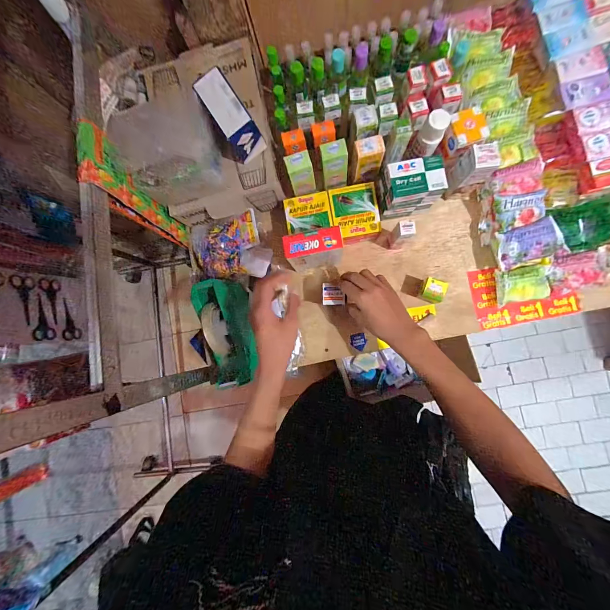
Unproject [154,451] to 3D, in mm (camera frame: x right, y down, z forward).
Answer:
(-736, 716, 1402)

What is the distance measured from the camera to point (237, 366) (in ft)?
1.691

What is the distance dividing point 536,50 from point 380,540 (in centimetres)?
97.4

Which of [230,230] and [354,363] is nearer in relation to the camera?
[230,230]

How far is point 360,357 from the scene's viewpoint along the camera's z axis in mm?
1262

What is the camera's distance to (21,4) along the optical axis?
1.203 feet

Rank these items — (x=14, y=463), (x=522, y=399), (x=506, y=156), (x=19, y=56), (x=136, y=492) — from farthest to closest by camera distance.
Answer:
(x=136, y=492) > (x=522, y=399) > (x=14, y=463) > (x=506, y=156) > (x=19, y=56)

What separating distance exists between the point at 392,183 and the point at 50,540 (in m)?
2.078

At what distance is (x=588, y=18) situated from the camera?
1.726ft

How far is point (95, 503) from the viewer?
1.425 metres

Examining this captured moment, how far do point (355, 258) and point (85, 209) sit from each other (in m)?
0.441

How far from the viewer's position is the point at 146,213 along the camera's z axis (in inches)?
18.50

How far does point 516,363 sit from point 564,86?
42.21 inches

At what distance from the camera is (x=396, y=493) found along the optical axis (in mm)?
604

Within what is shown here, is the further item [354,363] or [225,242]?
[354,363]

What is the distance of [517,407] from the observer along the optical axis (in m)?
1.240

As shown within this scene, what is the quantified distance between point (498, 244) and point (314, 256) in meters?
0.333

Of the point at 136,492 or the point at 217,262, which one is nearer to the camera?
the point at 217,262

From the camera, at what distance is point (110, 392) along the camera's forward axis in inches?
12.69

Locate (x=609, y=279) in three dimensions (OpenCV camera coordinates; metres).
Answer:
(0.540, -0.045, 0.509)

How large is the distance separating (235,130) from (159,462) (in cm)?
151.0

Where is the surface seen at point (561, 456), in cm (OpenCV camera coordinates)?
(107.3, 63.5, 120.2)

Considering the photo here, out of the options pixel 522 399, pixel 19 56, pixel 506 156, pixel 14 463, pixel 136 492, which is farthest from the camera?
pixel 136 492
